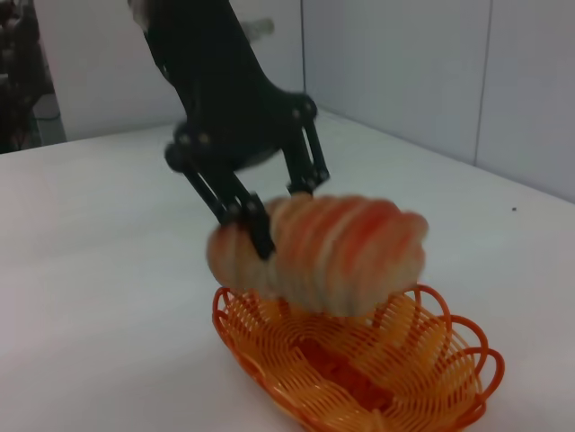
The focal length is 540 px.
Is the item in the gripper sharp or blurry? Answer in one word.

Blurry

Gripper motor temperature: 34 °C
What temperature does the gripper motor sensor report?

The gripper motor temperature is 34 °C.

Estimate the camera's range to the basket at 358,387.

30.5 cm

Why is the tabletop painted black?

It isn't black; it's white.

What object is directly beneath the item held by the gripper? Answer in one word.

Basket

